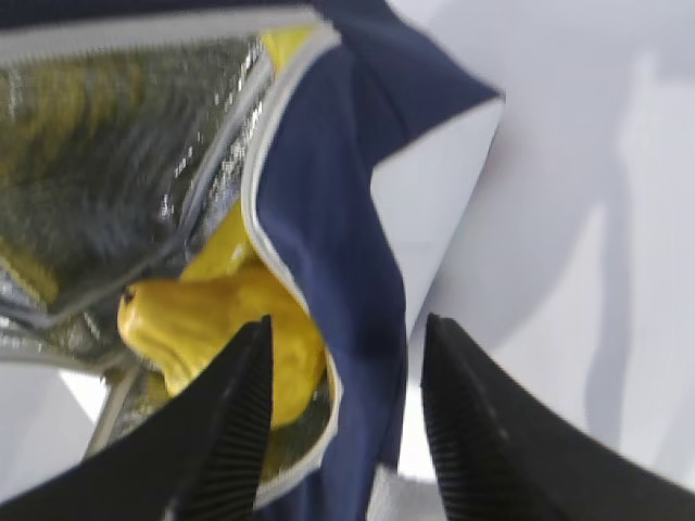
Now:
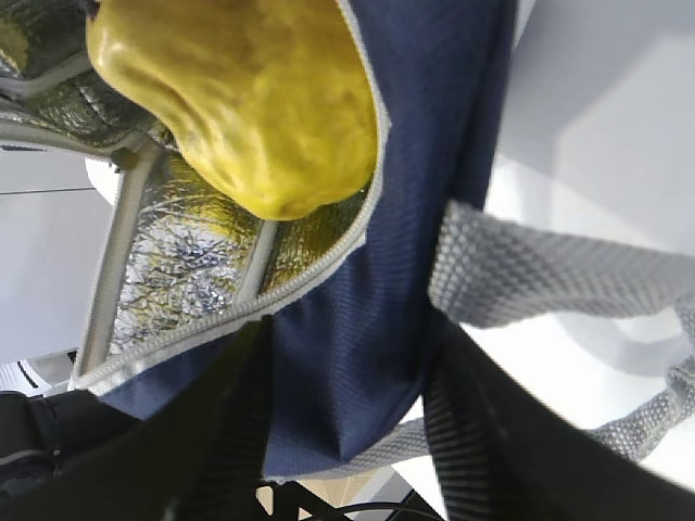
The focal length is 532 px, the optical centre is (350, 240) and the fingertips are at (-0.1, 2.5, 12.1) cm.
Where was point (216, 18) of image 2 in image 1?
[210, 305]
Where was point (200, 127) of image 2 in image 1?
[185, 371]
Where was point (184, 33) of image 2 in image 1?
[187, 314]
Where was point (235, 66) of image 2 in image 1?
[217, 335]
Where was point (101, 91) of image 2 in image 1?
[100, 317]
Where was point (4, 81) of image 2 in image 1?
[33, 316]
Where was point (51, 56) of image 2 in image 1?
[71, 293]
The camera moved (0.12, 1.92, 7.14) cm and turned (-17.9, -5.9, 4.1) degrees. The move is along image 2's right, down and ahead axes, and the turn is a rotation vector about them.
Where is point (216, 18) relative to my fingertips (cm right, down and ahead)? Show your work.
Same point in image 1: (210, 305)
Lens distortion: small
Without the rotation = (210, 305) rotated by (17.9, 5.9, -4.1) degrees = (266, 145)
Shift in y = 145 - 18 = 127 px
Pixels from centre = 145 - 240 = -95 px
Depth = (focal length · move down - pixels from centre · move ahead) / shift = (532 · 1.92 - (-95) · 7.14) / 127 = (1021.44 - (-678.3)) / 127 = 1699.74 / 127 = 13.4 cm
Right of the camera = (x - centre x) · depth / focal length = (216 - 350) · 13.4 / 532 = -3.4 cm
Down from the camera = (y - centre y) · depth / focal length = (18 - 240) · 13.4 / 532 = -5.6 cm
From the fingertips = (right, down, depth) - fingertips = (-3.4, -5.6, 13.4) - (-0.1, 2.5, 12.1) = (-3.3, -8.1, 1.3) cm
Would the fingertips close on that exact spot? no
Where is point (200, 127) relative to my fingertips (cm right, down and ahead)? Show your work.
Same point in image 1: (185, 371)
Lens distortion: small
Without the rotation = (185, 371) rotated by (17.9, 5.9, -4.1) degrees = (251, 210)
Shift in y = 210 - 127 = 83 px
Pixels from centre = 210 - 240 = -30 px
Depth = (focal length · move down - pixels from centre · move ahead) / shift = (532 · 1.92 - (-30) · 7.14) / 83 = (1021.44 - (-214.2)) / 83 = 1235.64 / 83 = 14.9 cm
Right of the camera = (x - centre x) · depth / focal length = (200 - 350) · 14.9 / 532 = -4.2 cm
Down from the camera = (y - centre y) · depth / focal length = (127 - 240) · 14.9 / 532 = -3.2 cm
From the fingertips = (right, down, depth) - fingertips = (-4.2, -3.2, 14.9) - (-0.1, 2.5, 12.1) = (-4.1, -5.7, 2.8) cm
Would the fingertips close on that exact spot? no
